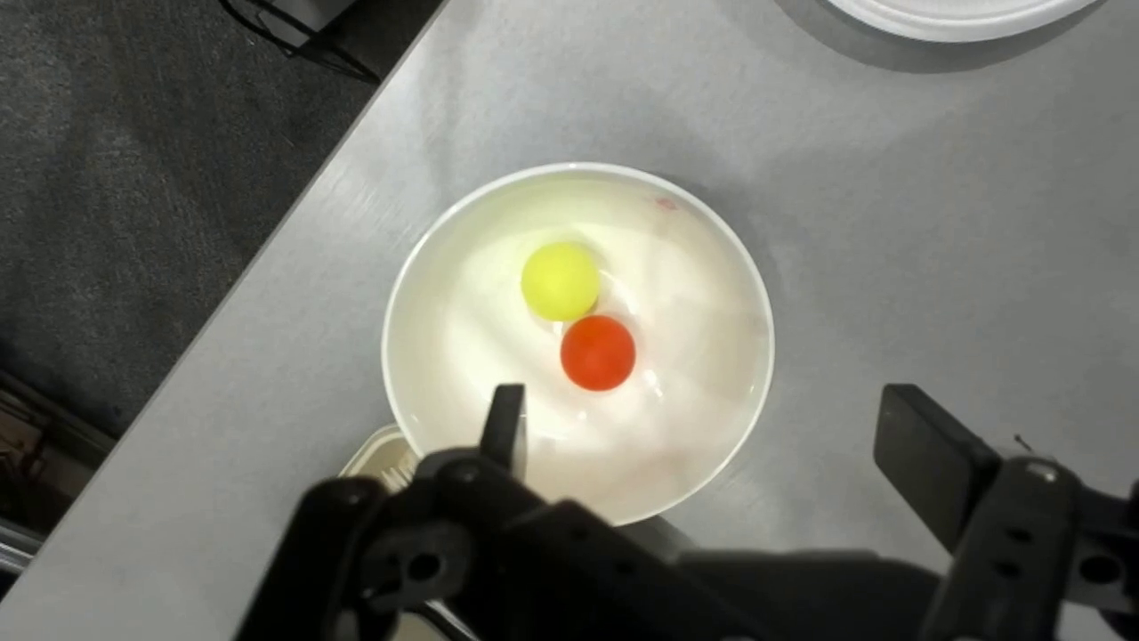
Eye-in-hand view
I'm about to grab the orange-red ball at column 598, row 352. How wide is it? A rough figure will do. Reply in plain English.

It's about 38 millimetres across.

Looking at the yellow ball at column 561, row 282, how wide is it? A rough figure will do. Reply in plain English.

My estimate is 39 millimetres.

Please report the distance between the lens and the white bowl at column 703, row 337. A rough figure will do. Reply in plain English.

About 333 millimetres.

